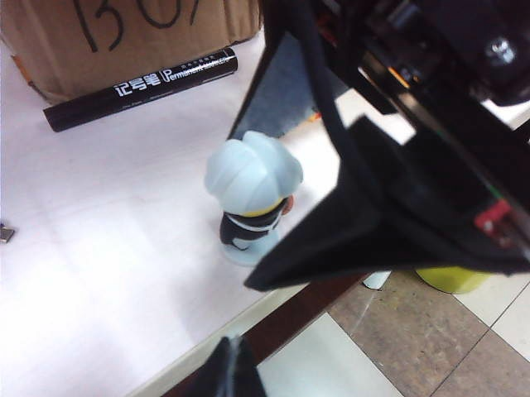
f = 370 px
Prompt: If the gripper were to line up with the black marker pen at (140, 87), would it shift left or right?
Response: left

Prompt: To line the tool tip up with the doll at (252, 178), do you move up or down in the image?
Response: up

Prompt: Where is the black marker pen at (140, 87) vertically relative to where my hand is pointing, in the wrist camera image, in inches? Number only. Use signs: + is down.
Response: -0.8

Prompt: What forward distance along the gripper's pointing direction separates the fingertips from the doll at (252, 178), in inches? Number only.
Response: 2.6

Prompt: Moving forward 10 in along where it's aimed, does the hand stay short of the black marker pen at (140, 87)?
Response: No

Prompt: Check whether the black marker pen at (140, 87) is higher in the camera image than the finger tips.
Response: Yes

